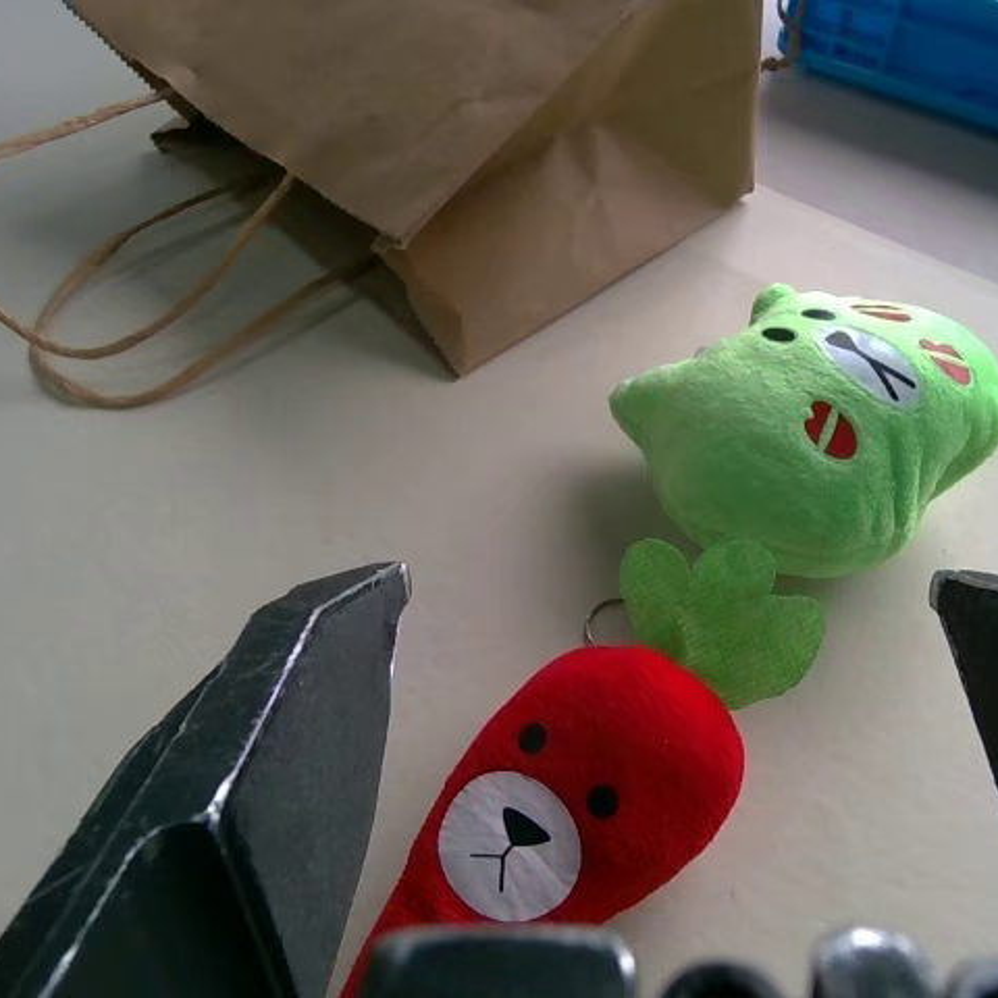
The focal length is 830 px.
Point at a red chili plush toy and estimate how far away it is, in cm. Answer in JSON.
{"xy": [599, 780], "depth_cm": 15.1}
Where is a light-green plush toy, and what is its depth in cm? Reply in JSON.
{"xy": [807, 437], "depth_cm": 18.6}
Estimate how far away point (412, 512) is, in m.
0.23
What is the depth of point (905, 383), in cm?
19.3
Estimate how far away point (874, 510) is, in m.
0.19
